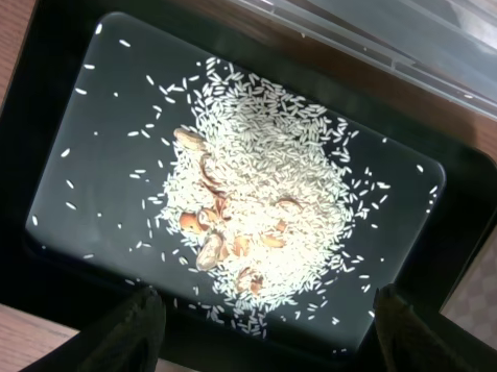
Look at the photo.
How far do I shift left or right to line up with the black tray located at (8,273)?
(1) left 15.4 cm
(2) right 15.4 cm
(1)
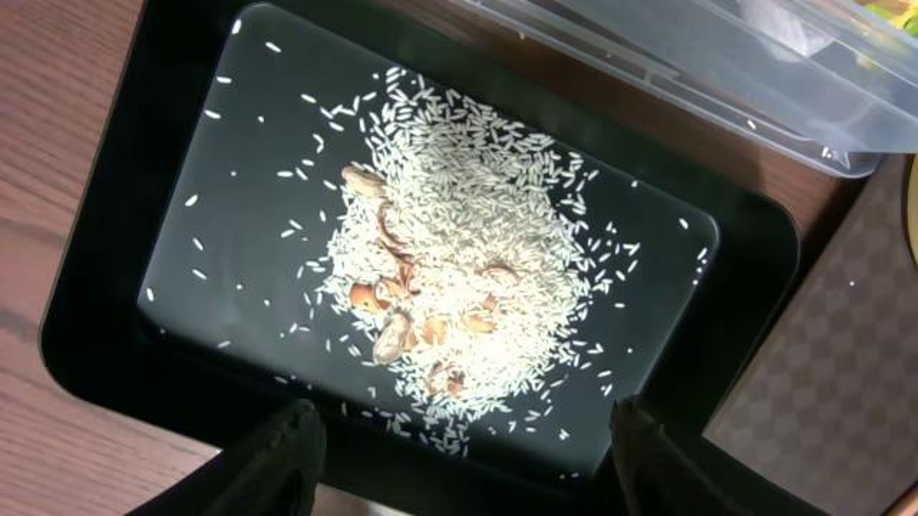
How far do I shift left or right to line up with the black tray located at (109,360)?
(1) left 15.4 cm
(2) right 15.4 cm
(1)
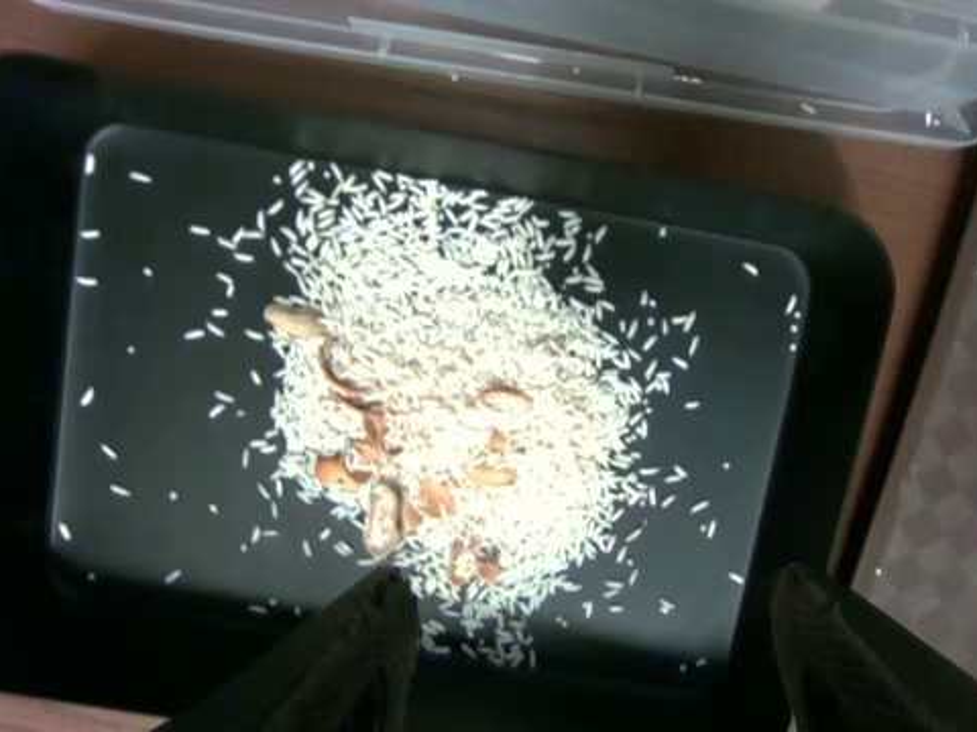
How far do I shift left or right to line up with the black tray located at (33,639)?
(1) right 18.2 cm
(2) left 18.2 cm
(2)
